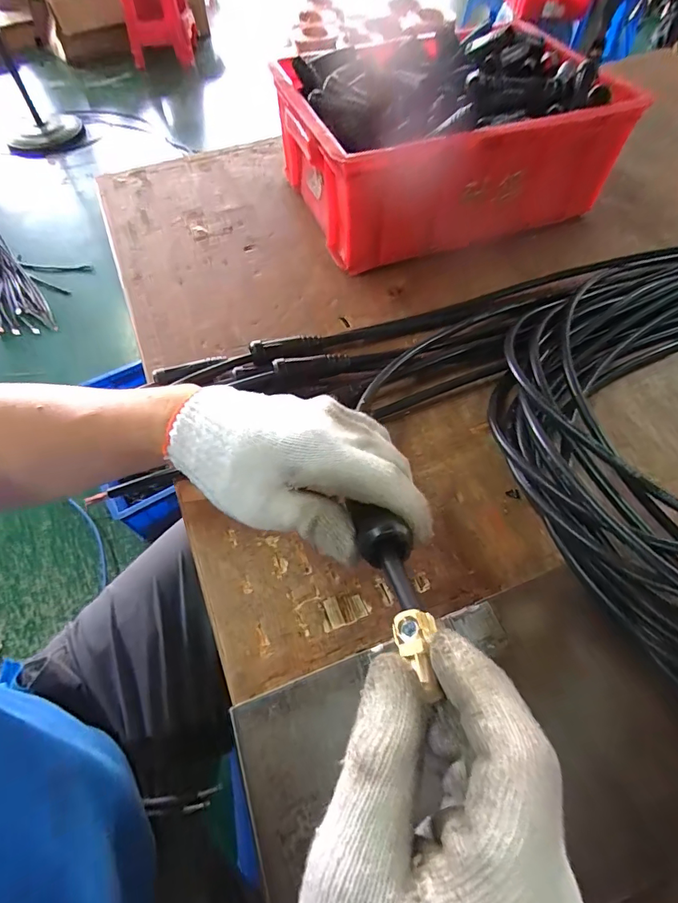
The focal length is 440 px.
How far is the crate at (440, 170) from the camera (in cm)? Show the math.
Opposite edges: (273, 84), (651, 101)
Real size ≈ 49.9 cm
Size in the image = √((651 − 273)² + (101 − 84)²) = 378 px
Depth = focal length × real size / size in the image = 440 × 49.9 / 378 = 58.1 cm
